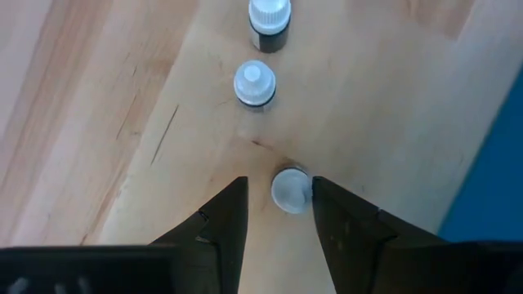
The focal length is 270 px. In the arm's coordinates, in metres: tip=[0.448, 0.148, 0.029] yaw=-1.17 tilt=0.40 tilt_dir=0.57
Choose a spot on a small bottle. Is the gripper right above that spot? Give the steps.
Small bottle: pixel (265, 32)
Spot straight below the gripper: (285, 191)
Error right in the picture ≈ -0.008 m
Error up in the picture ≈ 0.068 m
Picture right, in the arm's axes = (cos(yaw), sin(yaw)) = (cos(-1.17), sin(-1.17)) = (0.390, -0.921)
Picture up, in the arm's axes = (-sin(yaw), cos(yaw)) = (0.921, 0.390)
Move = error right * picture right + error up * picture up = -0.008 * (0.390, -0.921) + 0.068 * (0.921, 0.390) = (0.060, 0.034) m
Target = tip + move = (0.448, 0.148) + (0.060, 0.034) = (0.508, 0.182) m
Distance to move = sqrt(0.060^2 + 0.034^2) = 0.069 m
Lined up (within 0.02 m)? 0.069 >= 0.02, so no
